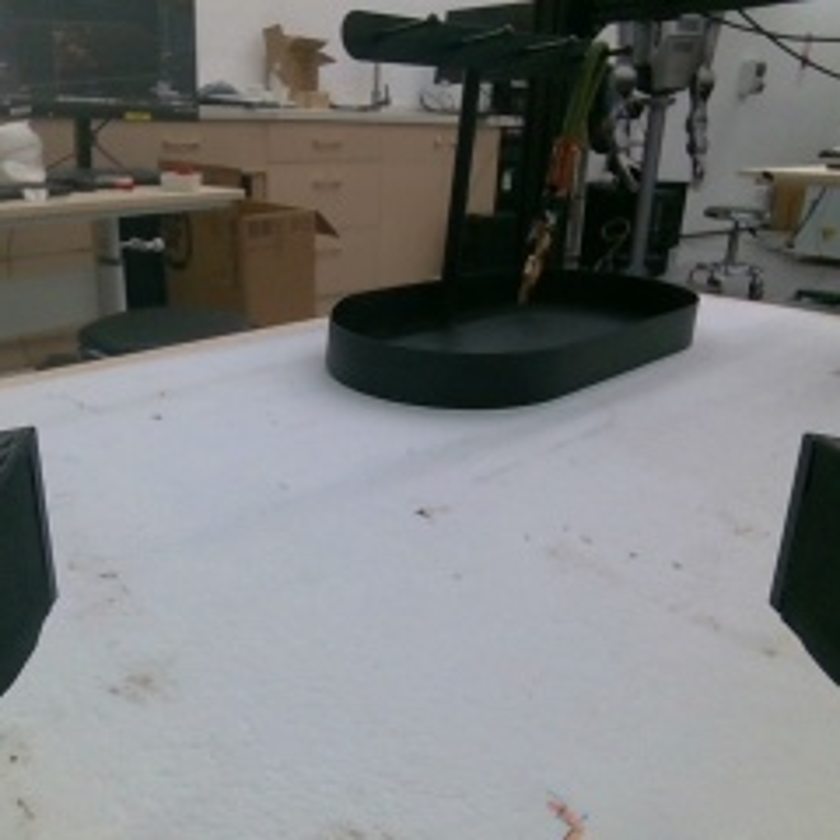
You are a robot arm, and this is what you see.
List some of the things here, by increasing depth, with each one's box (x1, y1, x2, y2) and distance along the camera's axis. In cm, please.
1. black stool: [77, 308, 252, 360]; 130.6 cm
2. cardboard box: [164, 200, 336, 326]; 235.2 cm
3. cardboard box: [262, 24, 332, 108]; 298.7 cm
4. wooden cabinet: [98, 116, 500, 312]; 312.1 cm
5. black computer tower: [581, 182, 686, 276]; 382.9 cm
6. cardboard box: [770, 182, 805, 231]; 386.5 cm
7. black stool: [686, 206, 766, 301]; 390.7 cm

